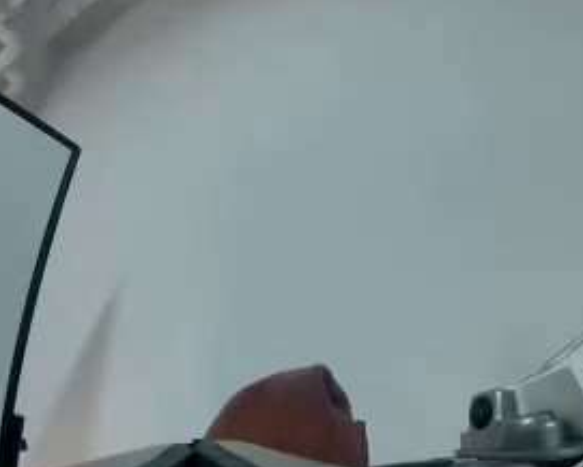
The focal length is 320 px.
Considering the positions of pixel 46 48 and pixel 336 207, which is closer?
pixel 336 207

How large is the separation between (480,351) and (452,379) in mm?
65

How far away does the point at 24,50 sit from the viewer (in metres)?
1.687

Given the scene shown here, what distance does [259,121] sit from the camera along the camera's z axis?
0.907 metres

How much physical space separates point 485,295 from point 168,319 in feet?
2.124

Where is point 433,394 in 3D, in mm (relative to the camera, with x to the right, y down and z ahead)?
(246, 252, 504)

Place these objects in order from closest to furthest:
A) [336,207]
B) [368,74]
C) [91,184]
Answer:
[336,207]
[368,74]
[91,184]

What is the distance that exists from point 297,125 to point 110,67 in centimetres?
131.2

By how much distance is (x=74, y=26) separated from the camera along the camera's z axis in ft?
6.170

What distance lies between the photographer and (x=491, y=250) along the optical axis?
58.5 centimetres

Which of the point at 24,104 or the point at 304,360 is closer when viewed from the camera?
the point at 304,360

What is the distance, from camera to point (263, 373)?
587 millimetres

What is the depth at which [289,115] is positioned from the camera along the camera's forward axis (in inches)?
34.71

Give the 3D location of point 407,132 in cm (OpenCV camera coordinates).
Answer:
(26.3, -22.5, 74.7)

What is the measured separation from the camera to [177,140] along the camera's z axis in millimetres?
990

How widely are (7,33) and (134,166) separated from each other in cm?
129.9

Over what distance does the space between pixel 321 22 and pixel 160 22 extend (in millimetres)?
996

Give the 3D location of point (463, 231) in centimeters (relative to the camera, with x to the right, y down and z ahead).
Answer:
(32.2, -1.0, 61.6)

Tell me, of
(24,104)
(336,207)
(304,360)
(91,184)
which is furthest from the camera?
(24,104)

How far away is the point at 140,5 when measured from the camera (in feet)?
5.873

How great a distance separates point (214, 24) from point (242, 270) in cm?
113.7

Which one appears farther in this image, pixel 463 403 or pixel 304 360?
pixel 304 360

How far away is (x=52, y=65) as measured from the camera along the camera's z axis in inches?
75.16
